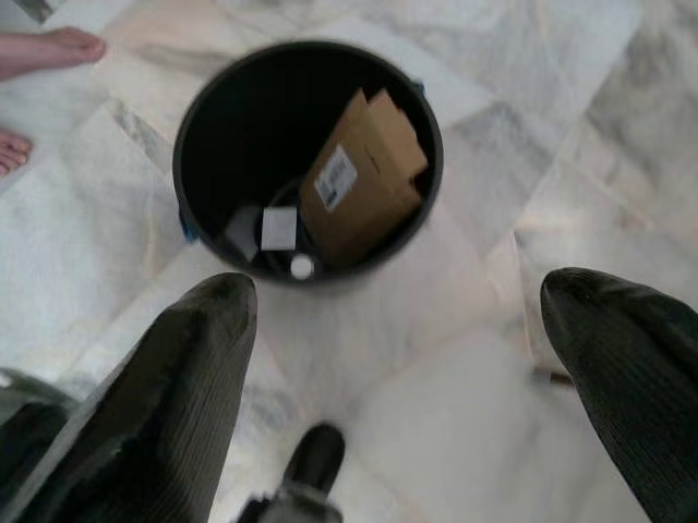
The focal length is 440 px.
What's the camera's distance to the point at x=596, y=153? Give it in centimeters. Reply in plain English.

Roughly 80.2 centimetres.

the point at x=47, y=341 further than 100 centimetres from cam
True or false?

False.

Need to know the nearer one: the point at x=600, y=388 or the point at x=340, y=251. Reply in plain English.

Should be the point at x=600, y=388.

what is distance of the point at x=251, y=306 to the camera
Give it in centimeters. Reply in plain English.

Looks like 10.0 centimetres.

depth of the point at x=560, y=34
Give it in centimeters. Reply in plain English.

It's 85.2 centimetres away.

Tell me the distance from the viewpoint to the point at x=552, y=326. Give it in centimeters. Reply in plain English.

Its depth is about 10.0 centimetres.

